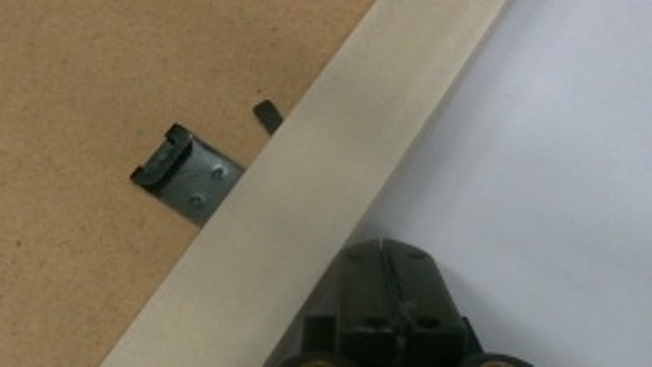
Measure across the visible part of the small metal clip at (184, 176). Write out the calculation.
Physical span ~ 1.8 cm
Opposite edges: (167, 202), (207, 145)
Span in pixels = sqrt((207 - 167)**2 + (202 - 145)**2) = 70 px
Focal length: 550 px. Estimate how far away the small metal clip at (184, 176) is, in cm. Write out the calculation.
Depth = focal length * physical span / span in pixels = 550 * 1.8 / 70 = 14.1 cm
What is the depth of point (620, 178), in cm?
13.0
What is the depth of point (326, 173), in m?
0.119
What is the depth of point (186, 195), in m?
0.134
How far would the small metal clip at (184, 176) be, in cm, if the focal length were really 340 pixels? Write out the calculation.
Depth = focal length * physical span / span in pixels = 340 * 1.8 / 70 = 8.7 cm
